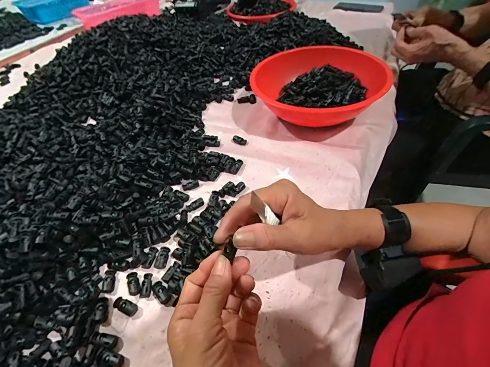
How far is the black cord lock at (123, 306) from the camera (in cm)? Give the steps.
Edge pixels: (114, 300), (136, 312)
Real span ≈ 2.9 cm
Span in the image = √((136 - 114)² + (312 - 300)²) = 25 px
Focal length ≈ 260 px
Distance from the camera = focal length × real span / span in the image = 260 × 2.9 / 25 = 30.2 cm
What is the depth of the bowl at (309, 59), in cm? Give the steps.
Edge pixels: (249, 82), (394, 82)
Real span ≈ 28.8 cm
Span in the image = 394 - 249 = 145 px
Distance from the camera = focal length × real span / span in the image = 260 × 28.8 / 145 = 51.6 cm
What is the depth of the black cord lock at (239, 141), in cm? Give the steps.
Edge pixels: (232, 138), (246, 143)
Real span ≈ 3.0 cm
Span in the image = √((246 - 232)² + (143 - 138)²) = 15 px
Distance from the camera = focal length × real span / span in the image = 260 × 3.0 / 15 = 52.0 cm
